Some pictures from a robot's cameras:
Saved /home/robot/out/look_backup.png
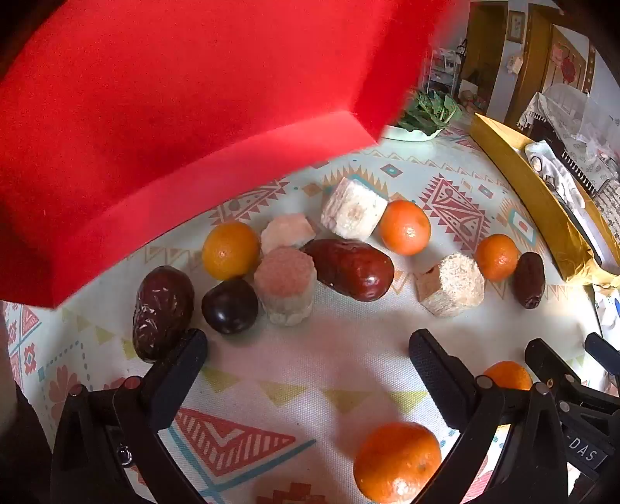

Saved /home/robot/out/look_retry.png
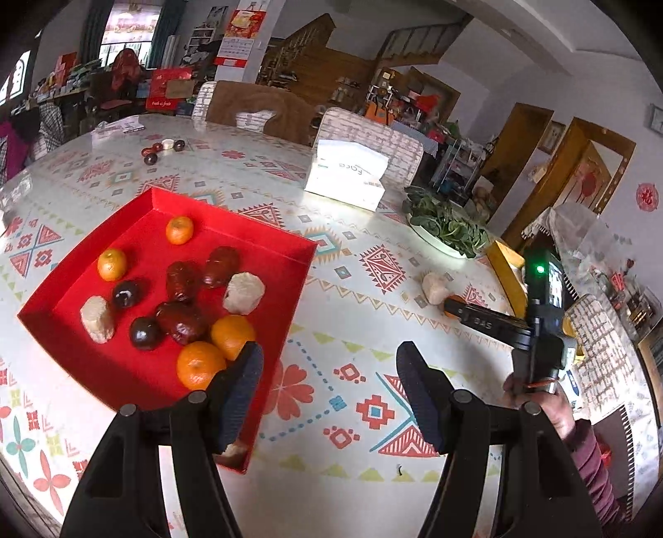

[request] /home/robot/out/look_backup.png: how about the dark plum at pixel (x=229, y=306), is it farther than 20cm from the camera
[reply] no
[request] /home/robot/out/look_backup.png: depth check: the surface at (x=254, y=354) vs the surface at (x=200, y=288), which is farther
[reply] the surface at (x=200, y=288)
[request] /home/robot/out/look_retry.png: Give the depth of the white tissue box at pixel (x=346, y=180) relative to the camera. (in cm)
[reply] 41.4cm
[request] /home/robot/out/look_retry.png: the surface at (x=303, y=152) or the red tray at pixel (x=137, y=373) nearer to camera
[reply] the red tray at pixel (x=137, y=373)
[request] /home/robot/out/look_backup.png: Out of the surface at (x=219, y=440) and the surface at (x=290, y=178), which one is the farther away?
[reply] the surface at (x=290, y=178)
